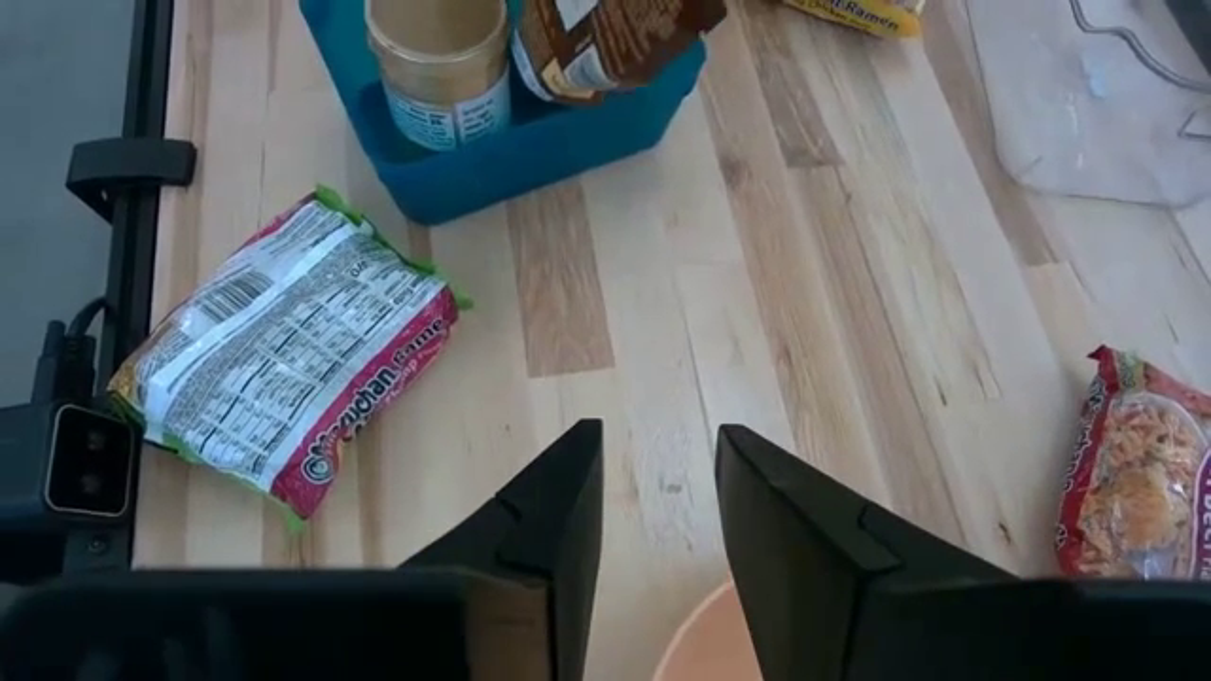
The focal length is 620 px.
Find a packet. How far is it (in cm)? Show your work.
Location: (305, 337)
Opposite edges: (198, 463), (378, 239)
Apparent size = √((378 - 198)² + (463 - 239)²) = 287 px
Physical size ≈ 12.7 cm
Distance = focal length · physical size / apparent size = 620 · 12.7 / 287 = 27.4 cm
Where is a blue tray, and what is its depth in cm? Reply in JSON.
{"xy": [561, 140], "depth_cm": 32.3}
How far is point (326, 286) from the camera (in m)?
0.278
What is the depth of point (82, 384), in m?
0.265
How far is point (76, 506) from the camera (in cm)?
24.1
